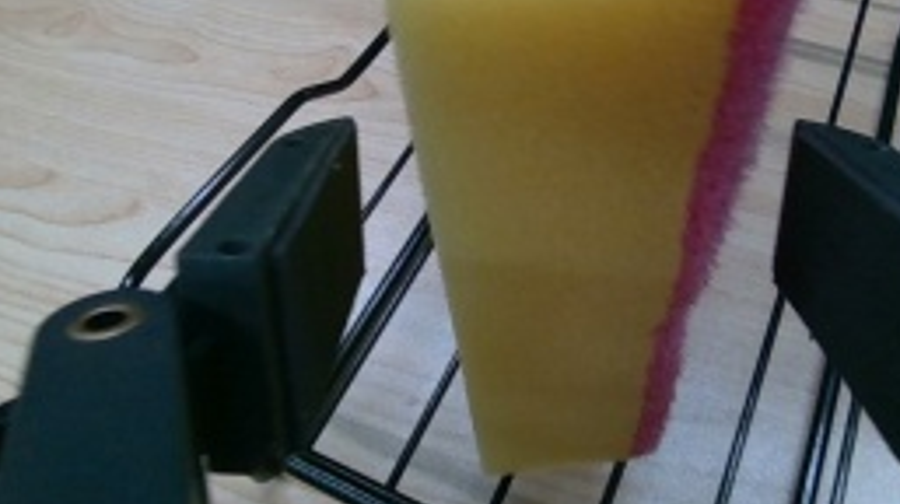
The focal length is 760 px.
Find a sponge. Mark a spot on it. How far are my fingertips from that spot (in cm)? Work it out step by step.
Where the fingertips would meet: pixel (570, 194), depth ≈ 11.2 cm
Sponge: pixel (565, 99), depth ≈ 6.0 cm
Ahead = object depth − fingertip depth = 6.0 − 11.2 = -5.2 cm
Right of the fingertips ≈ -0.4 cm
Down from the fingertips ≈ -1.1 cm
Total distance = √(ahead² + right² + down²) = √((-5.2)² + (-0.4)² + (-1.1)²) = 5.3 cm
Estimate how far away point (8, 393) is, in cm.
18.5
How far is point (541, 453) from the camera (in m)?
0.123
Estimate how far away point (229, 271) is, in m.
0.070
